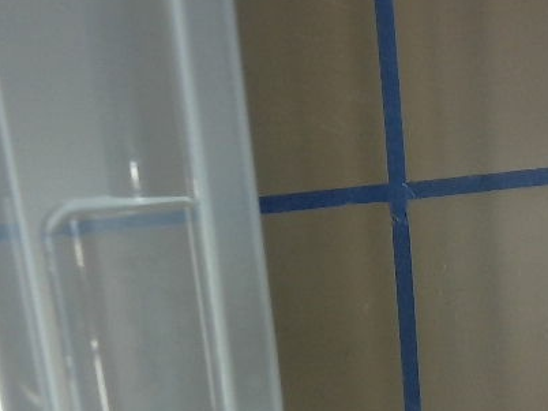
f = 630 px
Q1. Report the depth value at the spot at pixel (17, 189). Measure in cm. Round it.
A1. The depth is 34 centimeters.

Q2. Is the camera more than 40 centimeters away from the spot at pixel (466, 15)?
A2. no

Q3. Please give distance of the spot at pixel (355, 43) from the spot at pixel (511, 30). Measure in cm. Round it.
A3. That's roughly 9 centimeters.

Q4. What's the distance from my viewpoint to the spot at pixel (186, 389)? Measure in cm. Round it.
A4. 36 centimeters from the camera.

